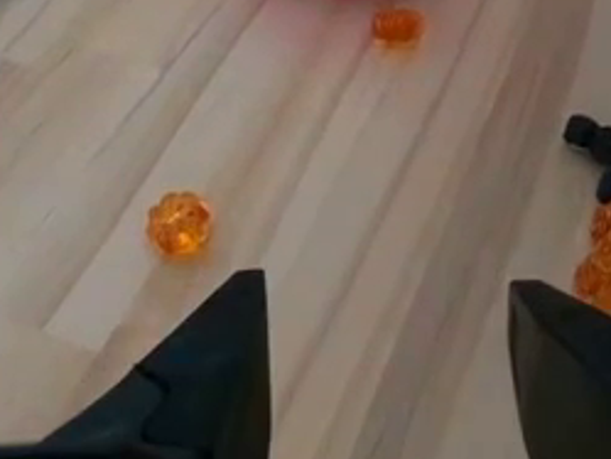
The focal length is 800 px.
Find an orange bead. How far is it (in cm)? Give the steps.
Location: (177, 229)
Opposite edges: (179, 192), (179, 256)
Apparent size = 256 - 192 = 64 px
Real size ≈ 2.3 cm
Distance from the camera = focal length · real size / apparent size = 800 · 2.3 / 64 = 28.7 cm
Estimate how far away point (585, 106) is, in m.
0.331
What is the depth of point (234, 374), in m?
0.074
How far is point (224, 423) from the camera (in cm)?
6.5
